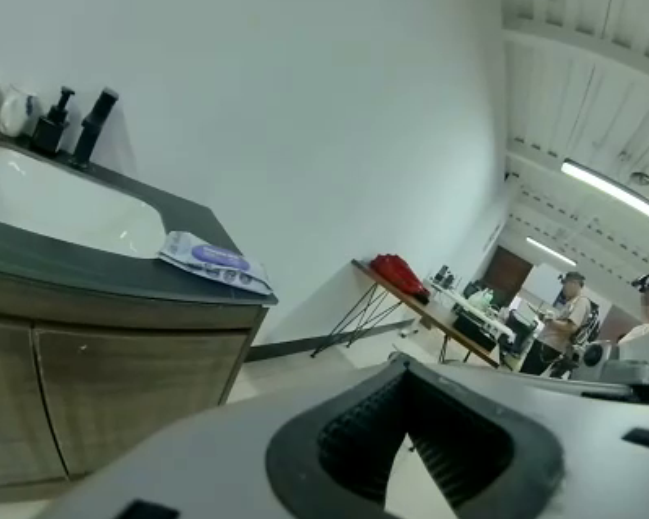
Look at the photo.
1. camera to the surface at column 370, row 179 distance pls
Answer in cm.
124 cm
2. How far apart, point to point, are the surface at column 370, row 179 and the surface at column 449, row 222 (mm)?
1487 mm
